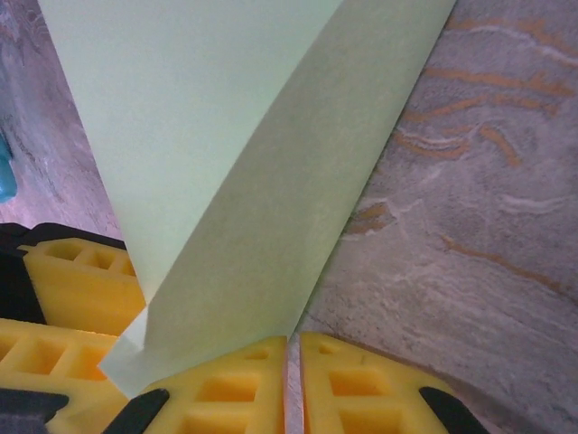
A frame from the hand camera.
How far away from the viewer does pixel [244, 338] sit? 8.6 cm.
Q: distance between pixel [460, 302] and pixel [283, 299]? 4.0 cm.
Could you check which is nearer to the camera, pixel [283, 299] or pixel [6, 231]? Pixel [283, 299].
